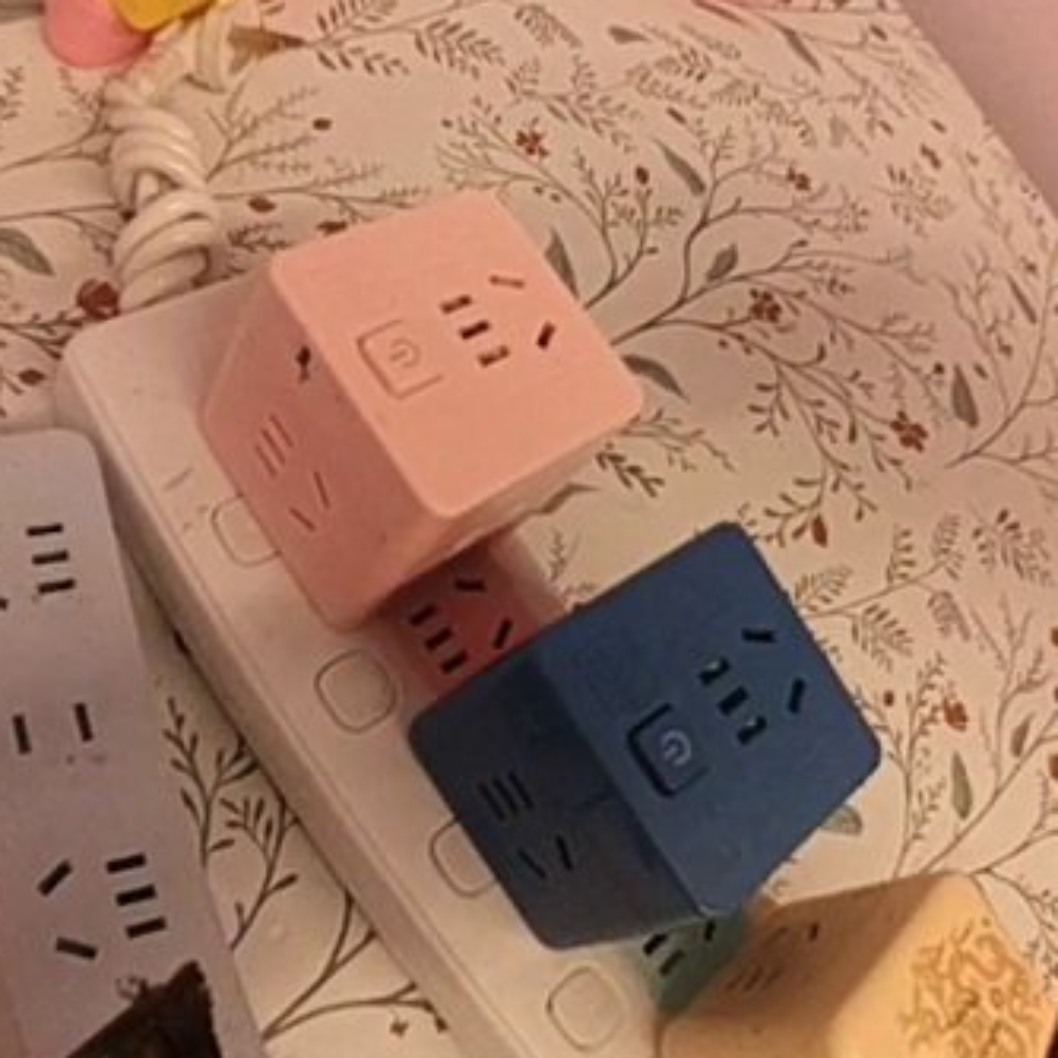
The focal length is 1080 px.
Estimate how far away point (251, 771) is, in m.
0.228
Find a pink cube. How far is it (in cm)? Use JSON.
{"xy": [419, 381], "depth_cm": 18.7}
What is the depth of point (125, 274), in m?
0.244
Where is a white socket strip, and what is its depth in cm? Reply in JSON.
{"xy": [87, 869], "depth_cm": 17.6}
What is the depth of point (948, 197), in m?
0.531
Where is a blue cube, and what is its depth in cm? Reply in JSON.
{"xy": [635, 768], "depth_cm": 17.7}
